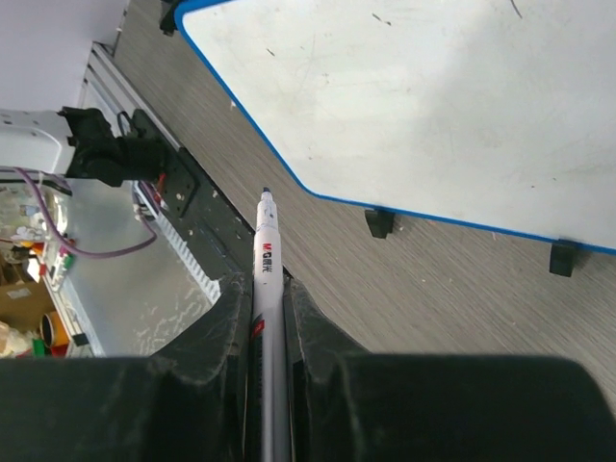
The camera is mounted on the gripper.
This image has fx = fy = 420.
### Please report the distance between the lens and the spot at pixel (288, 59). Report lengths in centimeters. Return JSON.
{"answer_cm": 25.7}

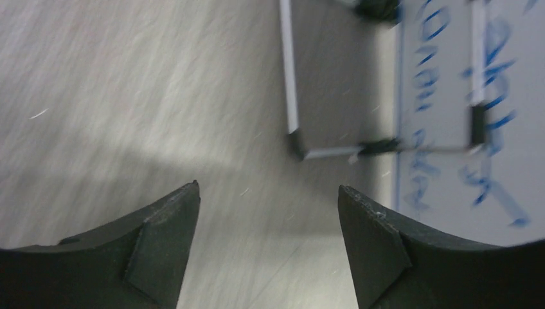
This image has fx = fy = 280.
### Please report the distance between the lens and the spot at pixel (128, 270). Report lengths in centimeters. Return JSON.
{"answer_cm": 7.6}

